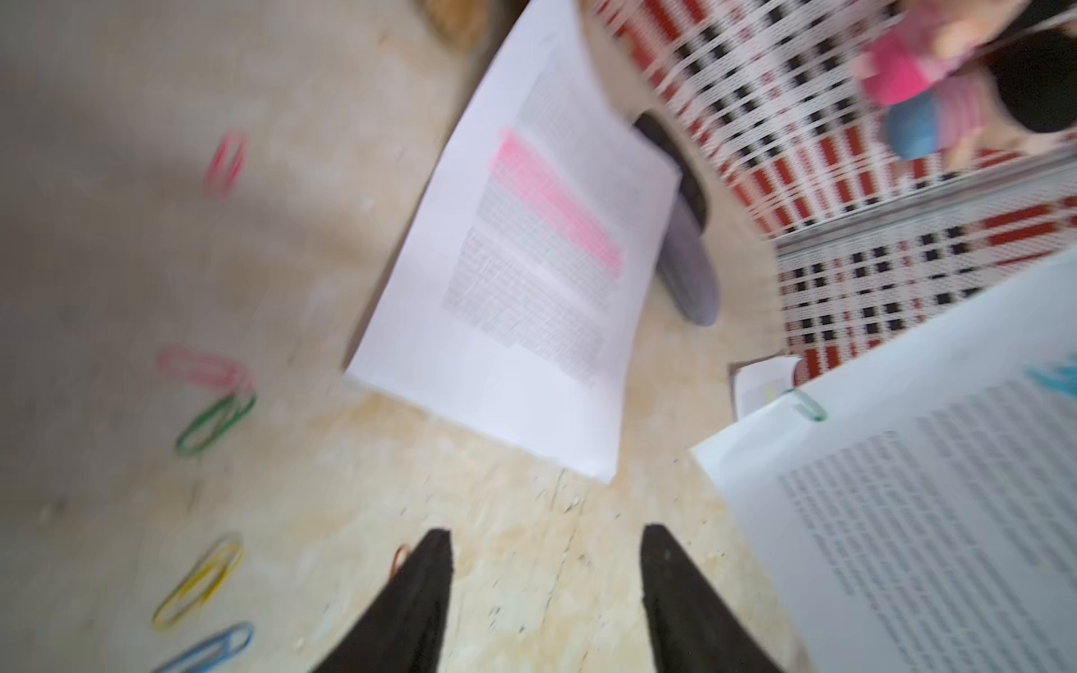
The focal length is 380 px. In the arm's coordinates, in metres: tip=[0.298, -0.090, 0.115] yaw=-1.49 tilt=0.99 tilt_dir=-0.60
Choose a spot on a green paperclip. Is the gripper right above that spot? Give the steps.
Green paperclip: pixel (230, 410)
Where the gripper would land: (371, 492)
Error right in the picture ≈ -0.056 m
Error up in the picture ≈ 0.034 m
Picture right, in the arm's axes = (cos(yaw), sin(yaw)) = (cos(-1.49), sin(-1.49)) = (0.081, -0.997)
Picture up, in the arm's axes = (-sin(yaw), cos(yaw)) = (0.997, 0.081)
Move = error right * picture right + error up * picture up = -0.056 * (0.081, -0.997) + 0.034 * (0.997, 0.081) = (0.029, 0.059) m
Goal = tip + move = (0.298, -0.090) + (0.029, 0.059) = (0.327, -0.031) m
Length of the move = sqrt(0.029^2 + 0.059^2) = 0.066 m
Lined up (within 0.02 m)? 0.066 >= 0.02, so no
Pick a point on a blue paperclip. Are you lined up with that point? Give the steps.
Blue paperclip: pixel (219, 648)
Where the gripper would land: (371, 492)
Error right in the picture ≈ -0.049 m
Error up in the picture ≈ -0.044 m
Picture right, in the arm's axes = (cos(yaw), sin(yaw)) = (cos(-1.49), sin(-1.49)) = (0.081, -0.997)
Picture up, in the arm's axes = (-sin(yaw), cos(yaw)) = (0.997, 0.081)
Move = error right * picture right + error up * picture up = -0.049 * (0.081, -0.997) + (-0.044) * (0.997, 0.081) = (-0.048, 0.045) m
Goal = tip + move = (0.298, -0.090) + (-0.048, 0.045) = (0.250, -0.045) m
Length of the move = sqrt((-0.048)^2 + 0.045^2) = 0.066 m
Lined up (within 0.02 m)? 0.066 >= 0.02, so no
